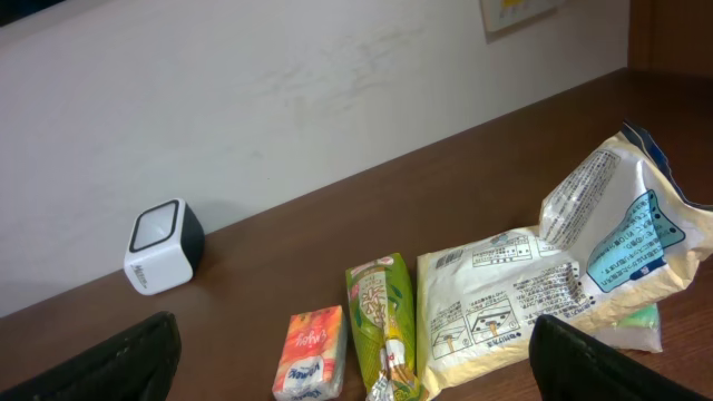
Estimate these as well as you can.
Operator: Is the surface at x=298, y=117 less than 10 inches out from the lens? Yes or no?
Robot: No
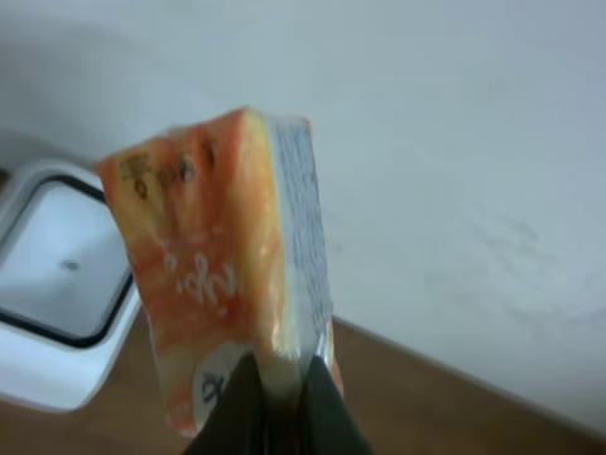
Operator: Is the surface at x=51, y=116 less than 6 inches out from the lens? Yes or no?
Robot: No
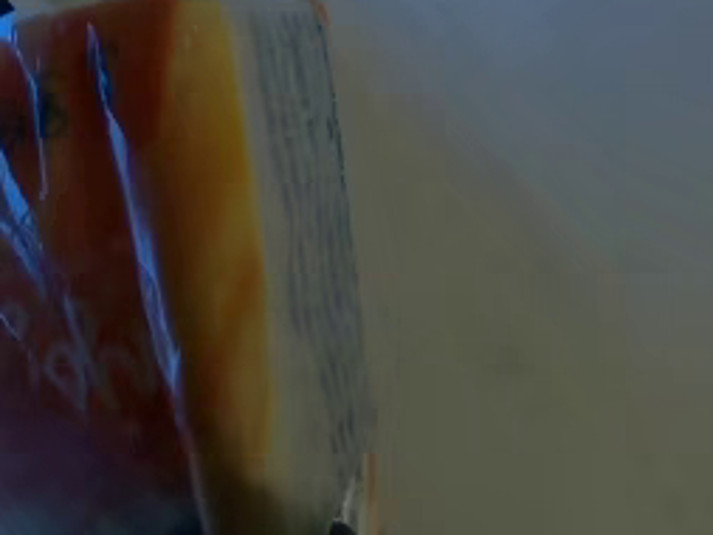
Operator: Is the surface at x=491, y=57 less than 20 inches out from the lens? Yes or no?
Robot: Yes
